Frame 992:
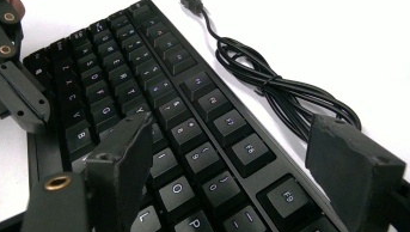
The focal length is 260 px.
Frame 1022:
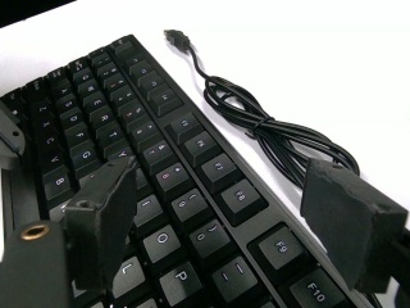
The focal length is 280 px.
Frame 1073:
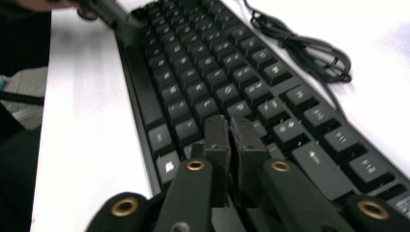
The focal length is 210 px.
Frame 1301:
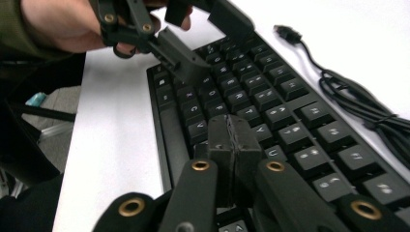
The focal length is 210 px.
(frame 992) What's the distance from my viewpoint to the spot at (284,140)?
Around 15.1 cm
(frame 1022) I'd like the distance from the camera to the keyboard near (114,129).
Around 17.1 cm
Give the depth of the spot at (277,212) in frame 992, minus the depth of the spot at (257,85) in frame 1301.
-6.5 cm
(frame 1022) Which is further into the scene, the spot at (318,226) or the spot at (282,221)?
The spot at (282,221)
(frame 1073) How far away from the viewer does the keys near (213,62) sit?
Around 17.9 cm
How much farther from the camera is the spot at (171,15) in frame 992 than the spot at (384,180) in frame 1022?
11.1 cm
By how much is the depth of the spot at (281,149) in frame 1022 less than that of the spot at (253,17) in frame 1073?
7.0 cm
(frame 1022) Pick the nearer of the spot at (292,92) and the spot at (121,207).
The spot at (121,207)
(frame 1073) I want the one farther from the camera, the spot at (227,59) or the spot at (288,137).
The spot at (227,59)
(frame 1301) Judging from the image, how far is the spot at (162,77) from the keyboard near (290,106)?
Around 12.6 cm
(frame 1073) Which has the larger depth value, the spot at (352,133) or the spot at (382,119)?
The spot at (382,119)
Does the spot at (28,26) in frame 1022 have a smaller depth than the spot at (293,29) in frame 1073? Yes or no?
No
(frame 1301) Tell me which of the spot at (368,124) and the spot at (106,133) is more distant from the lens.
The spot at (106,133)
